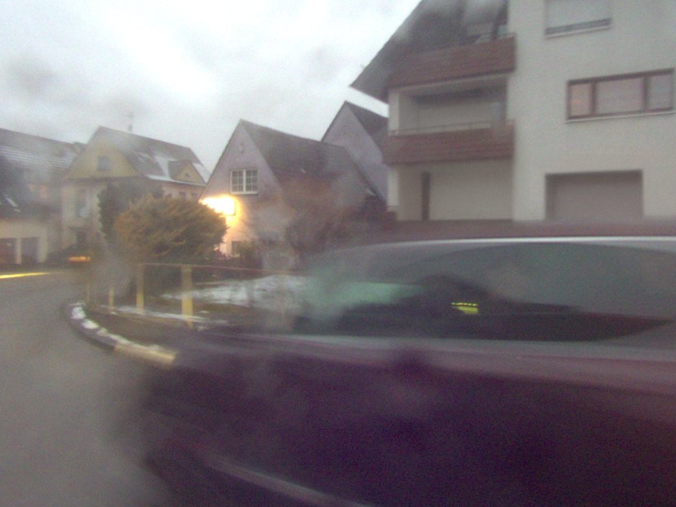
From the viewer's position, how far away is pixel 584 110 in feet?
62.0

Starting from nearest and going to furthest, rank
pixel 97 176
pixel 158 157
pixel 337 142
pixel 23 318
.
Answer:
1. pixel 23 318
2. pixel 337 142
3. pixel 97 176
4. pixel 158 157

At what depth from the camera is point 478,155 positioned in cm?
2007

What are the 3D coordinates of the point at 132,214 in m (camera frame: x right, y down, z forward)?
(-5.96, -1.09, 16.85)

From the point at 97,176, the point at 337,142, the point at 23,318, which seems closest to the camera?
the point at 23,318

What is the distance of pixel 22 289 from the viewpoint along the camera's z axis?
23649 mm

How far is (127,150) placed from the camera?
47124 mm

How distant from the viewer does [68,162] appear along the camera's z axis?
5215 centimetres

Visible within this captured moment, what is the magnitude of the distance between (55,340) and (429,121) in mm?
16137

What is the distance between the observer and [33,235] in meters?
39.5

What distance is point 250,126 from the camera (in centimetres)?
2792

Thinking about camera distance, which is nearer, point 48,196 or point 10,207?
point 10,207

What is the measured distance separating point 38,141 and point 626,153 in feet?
158

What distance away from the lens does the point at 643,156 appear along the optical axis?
59.3 ft

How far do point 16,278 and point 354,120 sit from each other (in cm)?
2109

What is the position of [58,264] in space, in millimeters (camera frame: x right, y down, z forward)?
(-19614, 756, 40610)

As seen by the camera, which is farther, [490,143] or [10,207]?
[10,207]

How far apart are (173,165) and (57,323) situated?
130ft

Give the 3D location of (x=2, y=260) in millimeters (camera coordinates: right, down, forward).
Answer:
(-21326, 450, 36522)

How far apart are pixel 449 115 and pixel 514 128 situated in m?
7.18

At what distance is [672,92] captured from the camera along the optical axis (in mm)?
17814

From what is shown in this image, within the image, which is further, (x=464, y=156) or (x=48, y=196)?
(x=48, y=196)

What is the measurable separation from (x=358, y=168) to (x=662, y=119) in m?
20.0
